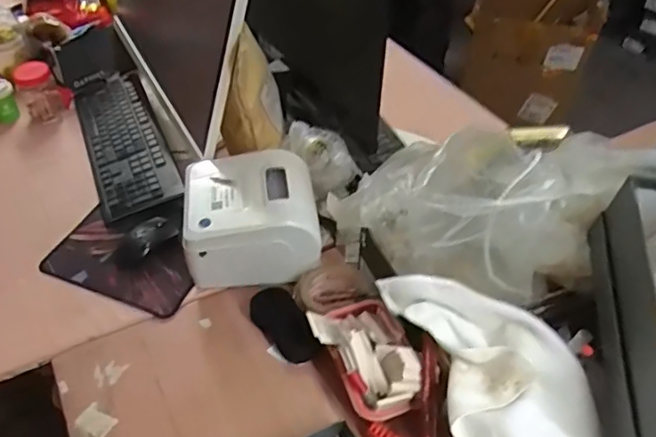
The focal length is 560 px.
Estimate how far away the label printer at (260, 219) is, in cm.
86.7
